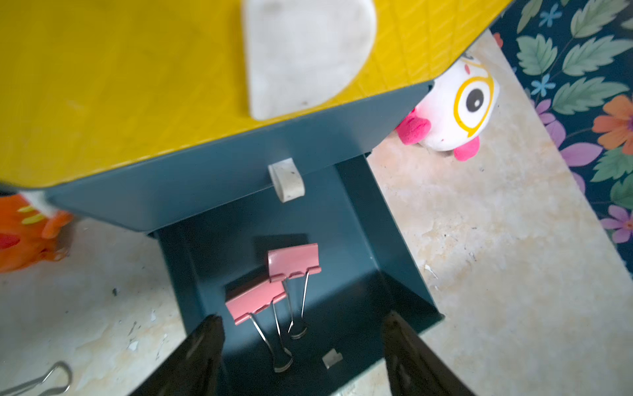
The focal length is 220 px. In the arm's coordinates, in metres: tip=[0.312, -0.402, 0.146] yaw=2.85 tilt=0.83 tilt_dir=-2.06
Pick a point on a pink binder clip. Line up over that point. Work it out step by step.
Pink binder clip: pixel (267, 293)
Spot straight below the gripper: (281, 302)
Offset right in the picture ≈ -0.014 m
Offset up in the picture ≈ 0.007 m
Picture right, in the arm's axes = (cos(yaw), sin(yaw)) = (cos(2.85), sin(2.85)) = (-0.958, 0.287)
Picture up, in the arm's axes = (-sin(yaw), cos(yaw)) = (-0.287, -0.958)
Move = offset right · picture right + offset up · picture up = -0.014 · (-0.958, 0.287) + 0.007 · (-0.287, -0.958) = (0.011, -0.011) m
New position = tip + move = (0.312, -0.402) + (0.011, -0.011) = (0.323, -0.413) m
Distance to move = √(0.011² + (-0.011)²) = 0.016 m
Lined up before the move (within 0.02 m)? 0.016 < 0.02, so yes
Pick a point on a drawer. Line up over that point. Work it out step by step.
Drawer: pixel (216, 245)
Spot straight below the gripper: (281, 302)
Offset right in the picture ≈ -0.065 m
Offset up in the picture ≈ 0.048 m
Picture right, in the arm's axes = (cos(yaw), sin(yaw)) = (cos(2.85), sin(2.85)) = (-0.958, 0.287)
Picture up, in the arm's axes = (-sin(yaw), cos(yaw)) = (-0.287, -0.958)
Move = offset right · picture right + offset up · picture up = -0.065 · (-0.958, 0.287) + 0.048 · (-0.287, -0.958) = (0.048, -0.065) m
New position = tip + move = (0.312, -0.402) + (0.048, -0.065) = (0.360, -0.467) m
Distance to move = √(0.048² + (-0.065)²) = 0.081 m
Lined up before the move (within 0.02 m)? 0.081 ≥ 0.02, so no
